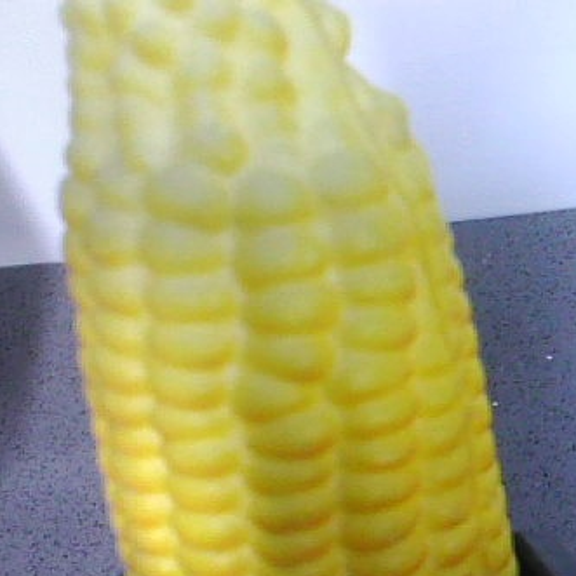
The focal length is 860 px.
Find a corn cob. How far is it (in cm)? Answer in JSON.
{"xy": [281, 361], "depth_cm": 8.0}
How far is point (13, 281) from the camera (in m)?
0.596
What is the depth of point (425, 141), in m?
0.496
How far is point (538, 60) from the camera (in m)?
0.444
